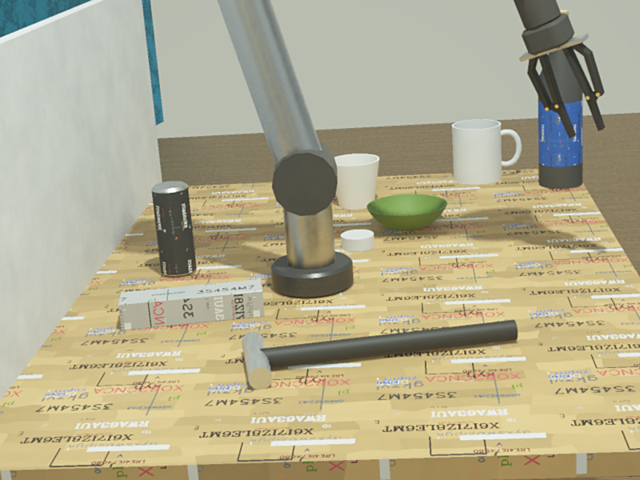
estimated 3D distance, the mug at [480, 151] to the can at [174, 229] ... 0.65m
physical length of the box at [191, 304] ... 0.18m
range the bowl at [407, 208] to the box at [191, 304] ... 0.53m
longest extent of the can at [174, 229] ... 0.14m
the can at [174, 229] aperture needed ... 0.05m
